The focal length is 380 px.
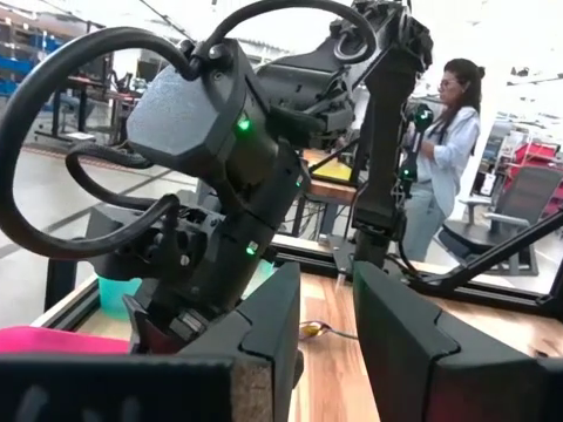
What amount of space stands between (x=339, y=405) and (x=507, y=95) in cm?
464.9

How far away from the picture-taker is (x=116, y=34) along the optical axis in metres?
0.156

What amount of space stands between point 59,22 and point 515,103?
5169 millimetres

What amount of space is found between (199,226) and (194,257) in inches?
0.78

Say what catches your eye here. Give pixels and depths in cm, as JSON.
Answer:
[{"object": "table", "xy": [459, 332], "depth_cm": 6.4}]

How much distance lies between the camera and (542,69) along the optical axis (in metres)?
3.907

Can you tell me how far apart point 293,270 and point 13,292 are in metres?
2.233

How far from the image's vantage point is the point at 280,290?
0.274 feet

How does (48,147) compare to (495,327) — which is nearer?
(495,327)

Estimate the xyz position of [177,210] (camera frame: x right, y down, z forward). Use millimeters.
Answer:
(-59, 0, 220)

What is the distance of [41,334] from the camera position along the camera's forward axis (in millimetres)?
285

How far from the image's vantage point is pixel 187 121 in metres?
0.196

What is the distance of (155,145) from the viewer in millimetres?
196

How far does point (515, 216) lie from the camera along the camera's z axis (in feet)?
7.704

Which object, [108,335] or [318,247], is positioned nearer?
[108,335]

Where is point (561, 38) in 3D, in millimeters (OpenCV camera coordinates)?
(2858, -1769, 3744)

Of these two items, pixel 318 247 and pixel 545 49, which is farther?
pixel 545 49

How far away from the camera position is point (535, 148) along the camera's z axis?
156.82 inches
